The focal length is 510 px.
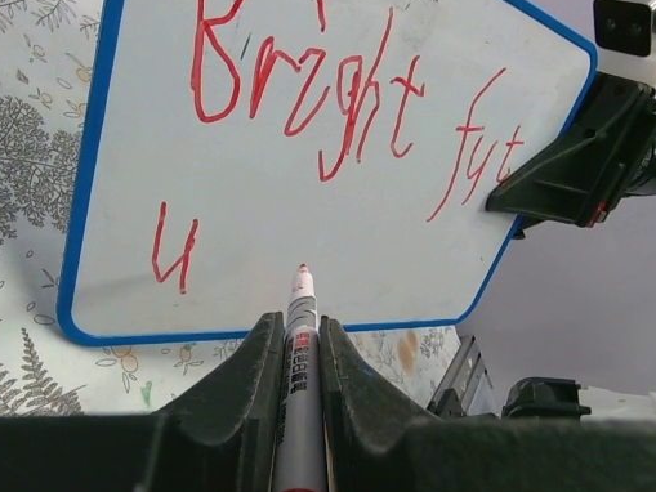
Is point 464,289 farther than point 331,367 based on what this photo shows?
Yes

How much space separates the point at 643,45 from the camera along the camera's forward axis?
34.9cm

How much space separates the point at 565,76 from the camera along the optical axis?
0.33 metres

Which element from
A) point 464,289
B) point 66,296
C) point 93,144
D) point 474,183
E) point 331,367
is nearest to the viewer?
point 331,367

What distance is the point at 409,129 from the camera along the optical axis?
27.5 centimetres

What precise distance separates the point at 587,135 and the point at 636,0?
87 millimetres

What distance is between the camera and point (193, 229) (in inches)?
8.95

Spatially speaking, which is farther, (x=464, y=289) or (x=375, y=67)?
(x=464, y=289)

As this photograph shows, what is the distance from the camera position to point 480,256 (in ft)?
1.22

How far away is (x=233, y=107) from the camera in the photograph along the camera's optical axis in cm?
21.1

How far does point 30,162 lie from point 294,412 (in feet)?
0.67

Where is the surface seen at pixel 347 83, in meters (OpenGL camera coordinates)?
(0.009, 0.075, -0.238)

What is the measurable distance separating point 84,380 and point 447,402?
48.7cm

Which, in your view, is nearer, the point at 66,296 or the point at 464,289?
the point at 66,296

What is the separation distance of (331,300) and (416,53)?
0.14 metres

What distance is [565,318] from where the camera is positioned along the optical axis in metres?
0.76

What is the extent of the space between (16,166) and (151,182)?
0.07 m

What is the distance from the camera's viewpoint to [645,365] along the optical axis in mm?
724

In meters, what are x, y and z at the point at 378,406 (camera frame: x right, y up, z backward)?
(0.008, -0.026, -0.081)

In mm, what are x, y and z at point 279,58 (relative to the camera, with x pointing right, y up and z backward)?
(-21, 78, -212)

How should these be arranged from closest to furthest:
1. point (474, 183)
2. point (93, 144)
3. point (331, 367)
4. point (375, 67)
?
point (331, 367)
point (93, 144)
point (375, 67)
point (474, 183)

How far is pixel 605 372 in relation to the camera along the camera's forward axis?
0.75m
